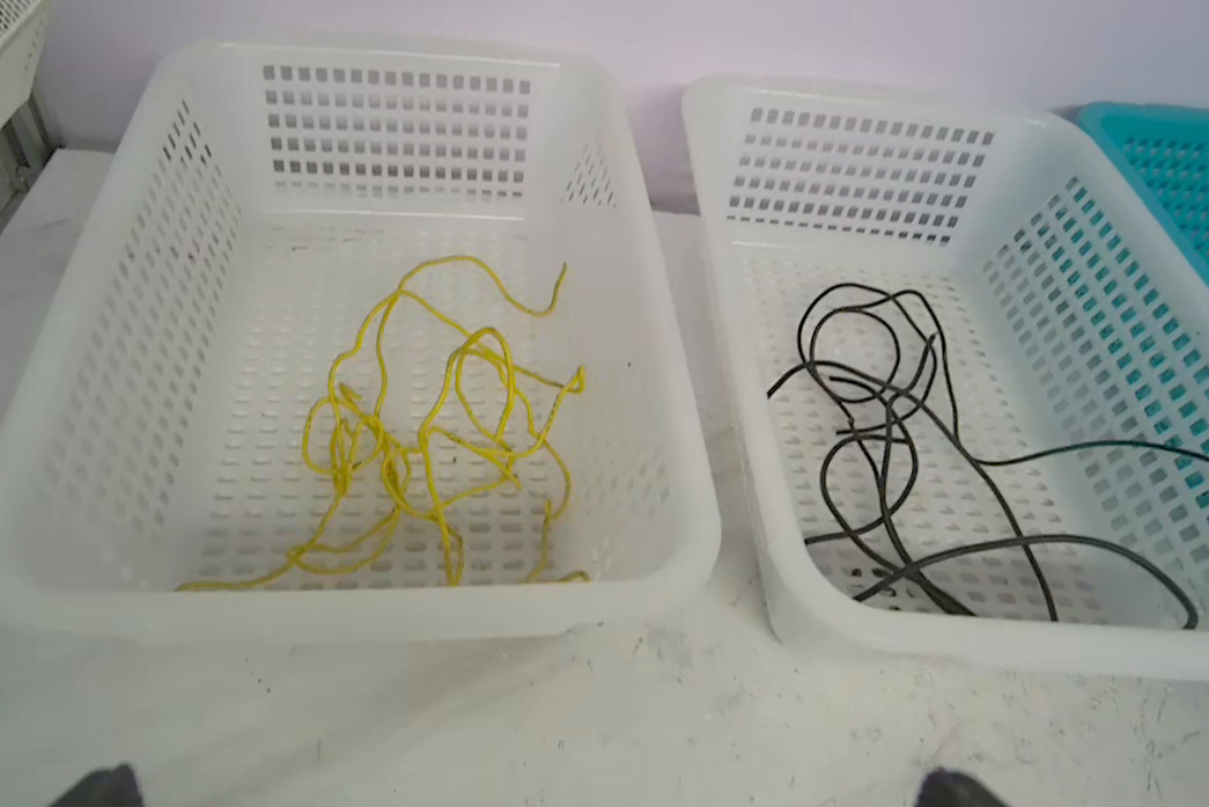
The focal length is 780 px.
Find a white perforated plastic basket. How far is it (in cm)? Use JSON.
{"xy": [319, 166], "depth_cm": 50.7}
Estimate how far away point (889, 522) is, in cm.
40.6
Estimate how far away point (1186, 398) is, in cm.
40.0
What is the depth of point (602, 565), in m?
0.36
